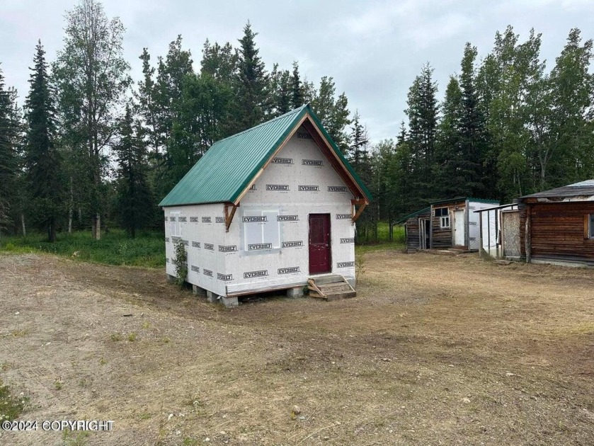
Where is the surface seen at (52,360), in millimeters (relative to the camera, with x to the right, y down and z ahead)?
(-4015, 2263, 6321)

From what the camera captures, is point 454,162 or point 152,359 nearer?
point 152,359

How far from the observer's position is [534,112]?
2989 centimetres

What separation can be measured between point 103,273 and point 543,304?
1638 centimetres

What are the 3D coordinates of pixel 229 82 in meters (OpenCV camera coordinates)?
(-7.46, -15.45, 42.22)

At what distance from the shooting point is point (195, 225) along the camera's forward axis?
13355mm

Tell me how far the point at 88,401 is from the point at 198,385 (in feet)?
4.51

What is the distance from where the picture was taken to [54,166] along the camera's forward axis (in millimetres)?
30332

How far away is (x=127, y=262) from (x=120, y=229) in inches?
968

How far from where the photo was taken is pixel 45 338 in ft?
24.2

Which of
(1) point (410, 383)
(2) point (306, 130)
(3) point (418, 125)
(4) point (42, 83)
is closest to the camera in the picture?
(1) point (410, 383)

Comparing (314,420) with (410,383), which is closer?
(314,420)

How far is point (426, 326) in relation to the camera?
8.73m

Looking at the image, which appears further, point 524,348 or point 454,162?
point 454,162

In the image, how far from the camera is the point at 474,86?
37262mm

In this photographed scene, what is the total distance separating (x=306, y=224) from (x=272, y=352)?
648cm

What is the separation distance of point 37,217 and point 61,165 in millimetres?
4809

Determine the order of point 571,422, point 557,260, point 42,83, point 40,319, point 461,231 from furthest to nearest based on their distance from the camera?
point 42,83 → point 461,231 → point 557,260 → point 40,319 → point 571,422

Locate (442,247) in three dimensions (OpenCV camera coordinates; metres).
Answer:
(10.23, 1.72, 27.05)

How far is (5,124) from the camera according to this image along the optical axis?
31.3m

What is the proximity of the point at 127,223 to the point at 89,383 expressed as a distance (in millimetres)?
32700

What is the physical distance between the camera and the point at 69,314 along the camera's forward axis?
889 centimetres

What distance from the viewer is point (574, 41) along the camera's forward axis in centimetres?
3238
